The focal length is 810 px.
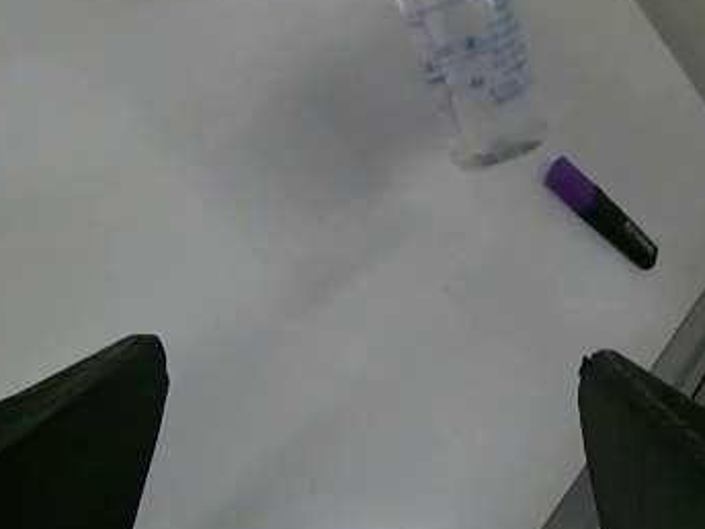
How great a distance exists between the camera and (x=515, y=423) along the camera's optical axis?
1.503 ft

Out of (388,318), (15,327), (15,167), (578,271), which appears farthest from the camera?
(578,271)

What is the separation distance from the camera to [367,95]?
48.9 cm

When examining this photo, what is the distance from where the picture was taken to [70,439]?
11.2 centimetres

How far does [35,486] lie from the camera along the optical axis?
10.2 centimetres

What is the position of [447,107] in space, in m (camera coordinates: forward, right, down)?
(0.252, 0.030, -0.049)

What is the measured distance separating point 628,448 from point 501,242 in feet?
1.306

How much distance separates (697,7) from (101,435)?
2.481 feet

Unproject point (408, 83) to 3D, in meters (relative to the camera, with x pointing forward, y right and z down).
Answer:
(0.513, 0.036, -0.115)

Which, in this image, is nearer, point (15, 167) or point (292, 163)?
point (15, 167)

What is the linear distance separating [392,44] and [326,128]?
9.4cm

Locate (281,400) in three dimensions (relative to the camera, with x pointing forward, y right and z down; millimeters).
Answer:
(385, -33, 65)

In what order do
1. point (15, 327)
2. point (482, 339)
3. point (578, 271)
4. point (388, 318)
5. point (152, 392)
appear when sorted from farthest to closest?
point (578, 271), point (482, 339), point (388, 318), point (15, 327), point (152, 392)

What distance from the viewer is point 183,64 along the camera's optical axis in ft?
1.394

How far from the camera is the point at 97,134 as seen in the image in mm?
384

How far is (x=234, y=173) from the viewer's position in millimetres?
417

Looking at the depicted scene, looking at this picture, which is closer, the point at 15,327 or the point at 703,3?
the point at 15,327

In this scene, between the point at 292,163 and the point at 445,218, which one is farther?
the point at 445,218

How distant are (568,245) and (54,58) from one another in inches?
13.27

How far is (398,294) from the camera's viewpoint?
0.446m

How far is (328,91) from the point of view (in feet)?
1.555

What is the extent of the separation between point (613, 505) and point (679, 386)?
18.69 inches

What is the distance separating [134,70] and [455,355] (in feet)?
0.746
